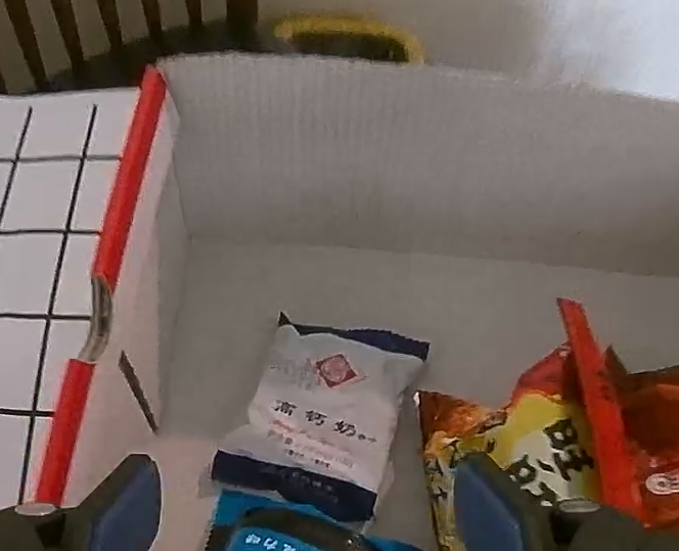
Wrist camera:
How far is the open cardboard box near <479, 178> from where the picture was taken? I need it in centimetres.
30.7 centimetres

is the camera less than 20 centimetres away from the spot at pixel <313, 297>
no

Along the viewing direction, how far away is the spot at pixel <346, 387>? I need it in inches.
11.6 inches

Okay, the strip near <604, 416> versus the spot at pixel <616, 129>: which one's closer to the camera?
the strip near <604, 416>

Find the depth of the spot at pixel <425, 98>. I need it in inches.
10.8 inches

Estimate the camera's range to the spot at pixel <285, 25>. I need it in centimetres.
110.8 centimetres

